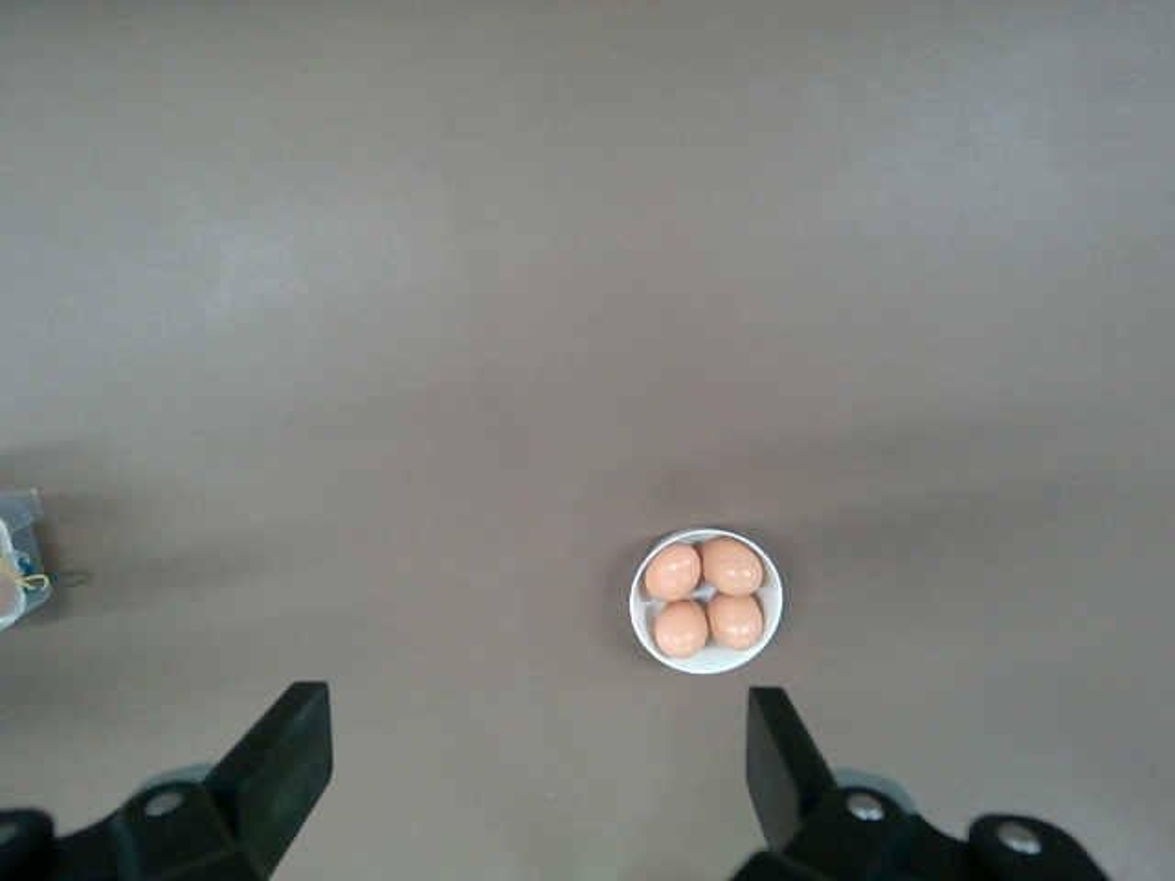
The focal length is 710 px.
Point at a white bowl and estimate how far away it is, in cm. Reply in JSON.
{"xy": [716, 659], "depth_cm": 56.1}
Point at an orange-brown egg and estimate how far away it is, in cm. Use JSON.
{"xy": [680, 628], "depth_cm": 54.7}
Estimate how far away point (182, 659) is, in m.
0.60
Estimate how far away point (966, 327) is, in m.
0.56
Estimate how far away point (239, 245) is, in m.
0.54
